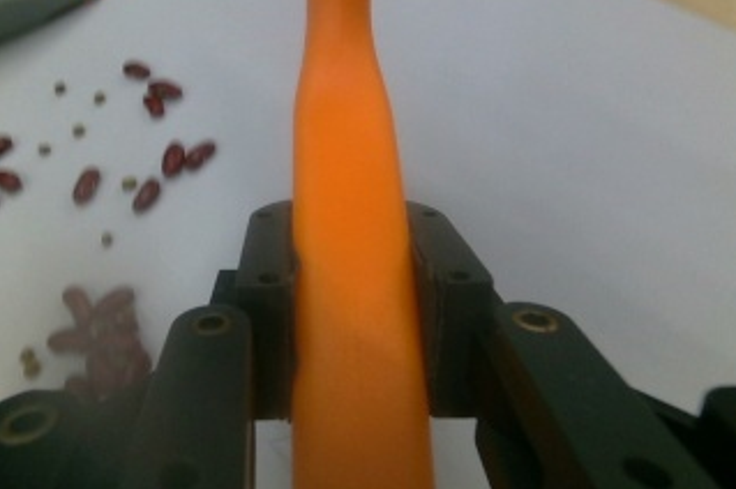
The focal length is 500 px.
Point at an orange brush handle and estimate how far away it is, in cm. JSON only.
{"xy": [358, 384], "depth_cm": 7.3}
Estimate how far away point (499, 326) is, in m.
0.069
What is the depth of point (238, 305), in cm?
7.7
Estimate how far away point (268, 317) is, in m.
0.076
